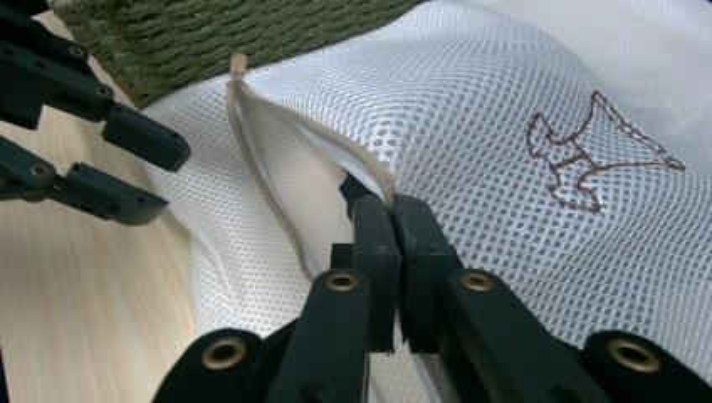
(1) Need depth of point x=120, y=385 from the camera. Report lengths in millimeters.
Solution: 201 mm.
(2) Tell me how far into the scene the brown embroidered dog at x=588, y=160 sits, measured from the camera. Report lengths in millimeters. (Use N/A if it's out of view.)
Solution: 176 mm.
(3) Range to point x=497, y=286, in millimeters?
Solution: 71 mm.
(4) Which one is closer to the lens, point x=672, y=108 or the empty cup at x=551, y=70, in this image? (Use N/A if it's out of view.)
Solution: N/A
